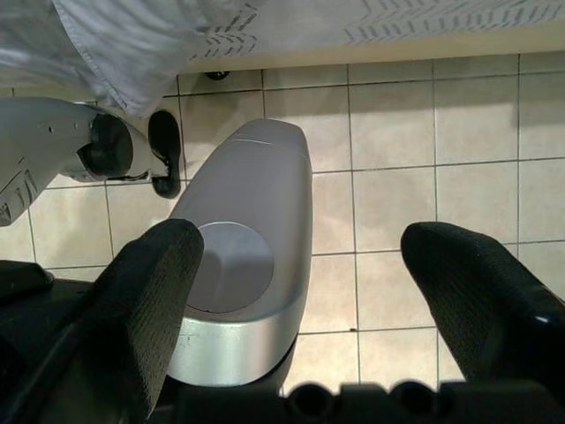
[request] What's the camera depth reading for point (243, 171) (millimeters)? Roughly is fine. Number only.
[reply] 210
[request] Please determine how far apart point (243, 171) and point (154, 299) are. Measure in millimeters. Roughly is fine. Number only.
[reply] 145
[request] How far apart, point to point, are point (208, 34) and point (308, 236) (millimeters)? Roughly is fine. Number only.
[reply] 316
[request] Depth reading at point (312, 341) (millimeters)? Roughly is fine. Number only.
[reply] 760
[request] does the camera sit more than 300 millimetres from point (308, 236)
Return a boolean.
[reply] false
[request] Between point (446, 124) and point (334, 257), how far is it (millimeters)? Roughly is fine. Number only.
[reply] 349
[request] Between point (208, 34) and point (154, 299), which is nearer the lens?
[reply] point (154, 299)
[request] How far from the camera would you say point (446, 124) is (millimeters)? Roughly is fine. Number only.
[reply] 709
